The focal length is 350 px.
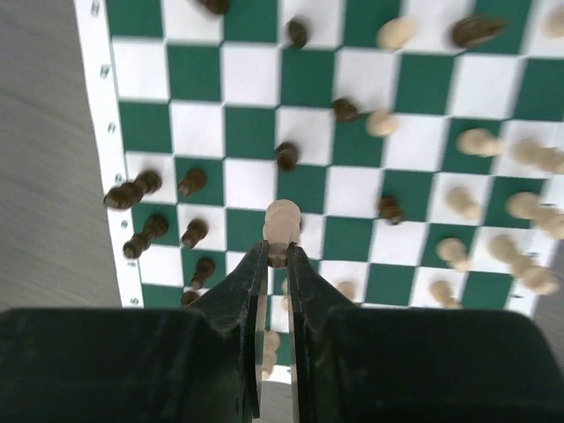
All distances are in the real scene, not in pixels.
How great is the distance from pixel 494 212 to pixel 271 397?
0.830ft

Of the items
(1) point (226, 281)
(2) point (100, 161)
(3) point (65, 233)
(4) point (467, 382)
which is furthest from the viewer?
(3) point (65, 233)

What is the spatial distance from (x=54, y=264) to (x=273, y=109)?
0.229 m

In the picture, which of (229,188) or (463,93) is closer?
(463,93)

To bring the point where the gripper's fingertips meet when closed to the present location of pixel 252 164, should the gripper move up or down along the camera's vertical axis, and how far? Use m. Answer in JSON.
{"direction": "up", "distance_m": 0.051}

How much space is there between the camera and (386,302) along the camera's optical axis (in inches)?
10.82

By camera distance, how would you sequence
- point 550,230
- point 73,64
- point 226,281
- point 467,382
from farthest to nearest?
1. point 73,64
2. point 550,230
3. point 226,281
4. point 467,382

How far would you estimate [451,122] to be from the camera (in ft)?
0.731

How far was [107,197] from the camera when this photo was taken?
204 millimetres

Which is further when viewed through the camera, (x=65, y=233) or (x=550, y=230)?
(x=65, y=233)

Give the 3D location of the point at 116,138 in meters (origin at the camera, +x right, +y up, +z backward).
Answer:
(-0.119, 0.052, -0.245)

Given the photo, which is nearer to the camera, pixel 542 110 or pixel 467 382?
pixel 467 382

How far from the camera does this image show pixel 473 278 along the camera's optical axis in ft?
0.857

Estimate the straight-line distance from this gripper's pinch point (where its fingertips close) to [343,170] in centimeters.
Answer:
11.1

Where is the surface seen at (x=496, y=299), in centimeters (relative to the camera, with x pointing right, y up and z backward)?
(16.6, -6.9, -26.6)

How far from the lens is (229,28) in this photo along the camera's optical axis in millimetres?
214

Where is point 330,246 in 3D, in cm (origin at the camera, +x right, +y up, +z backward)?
(3.6, -2.7, -26.1)

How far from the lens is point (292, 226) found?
15.3 cm

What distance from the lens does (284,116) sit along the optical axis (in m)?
0.230

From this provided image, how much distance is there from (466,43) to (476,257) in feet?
0.489

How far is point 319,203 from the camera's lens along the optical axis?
250 millimetres

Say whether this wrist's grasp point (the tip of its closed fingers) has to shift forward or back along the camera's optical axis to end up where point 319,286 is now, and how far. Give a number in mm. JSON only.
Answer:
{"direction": "back", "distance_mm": 54}

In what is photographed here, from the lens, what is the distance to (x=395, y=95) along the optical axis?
0.720 feet

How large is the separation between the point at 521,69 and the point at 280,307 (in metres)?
0.235

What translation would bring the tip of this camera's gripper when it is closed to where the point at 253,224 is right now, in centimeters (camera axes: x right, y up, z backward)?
(-2.0, 0.8, -11.1)

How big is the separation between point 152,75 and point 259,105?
0.244 feet

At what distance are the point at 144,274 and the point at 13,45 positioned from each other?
185mm
